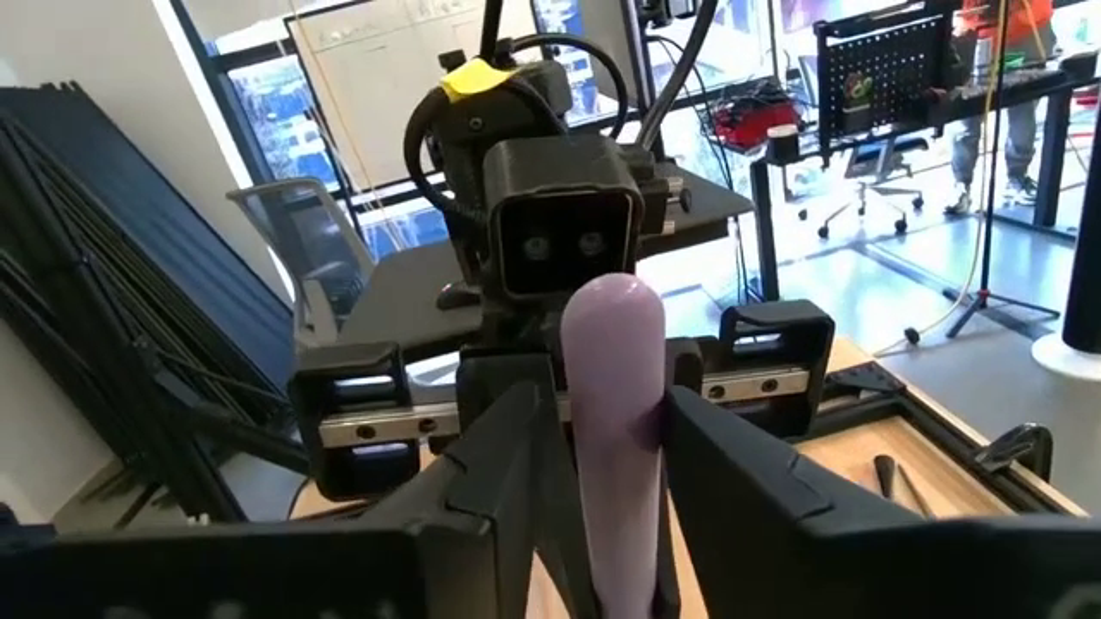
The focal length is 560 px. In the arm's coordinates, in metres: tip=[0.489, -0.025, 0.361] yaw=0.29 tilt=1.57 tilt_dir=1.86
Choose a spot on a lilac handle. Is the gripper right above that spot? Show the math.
Lilac handle: pixel (615, 413)
Where the gripper would land: (636, 499)
Gap right in the picture ≈ 0.000 m
Gap up in the picture ≈ -0.006 m, ignoring height (the point only appears above the landing spot because of the viewpoint)
Picture right, in the arm's axes = (cos(yaw), sin(yaw)) = (cos(0.29), sin(0.29)) = (0.958, 0.286)
Picture up, in the arm's axes = (-sin(yaw), cos(yaw)) = (-0.286, 0.958)
Move = gap right · picture right + gap up · picture up = 0.000 · (0.958, 0.286) + (-0.006) · (-0.286, 0.958) = (0.002, -0.006) m
New position = tip + move = (0.489, -0.025) + (0.002, -0.006) = (0.491, -0.031) m
Distance to move = √(0.002² + (-0.006)²) = 0.006 m
Lined up (within 0.02 m)? 0.006 < 0.02, so yes
